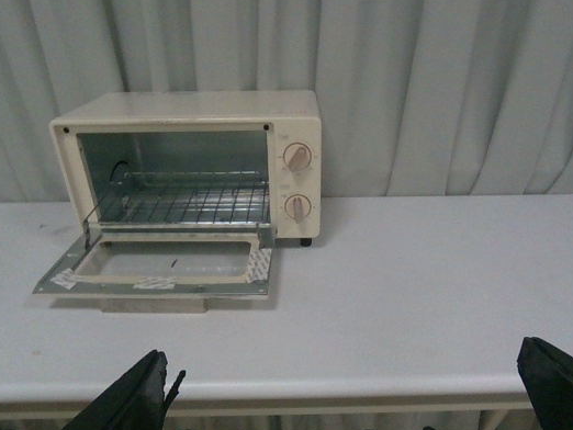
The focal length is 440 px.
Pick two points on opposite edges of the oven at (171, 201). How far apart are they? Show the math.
True size: about 35.8 cm
Opposite edges: (71, 201), (319, 201)
Size in pixels = 319 - 71 = 248 px
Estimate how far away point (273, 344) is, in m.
0.486
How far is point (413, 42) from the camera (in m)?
0.682
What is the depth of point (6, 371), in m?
0.463
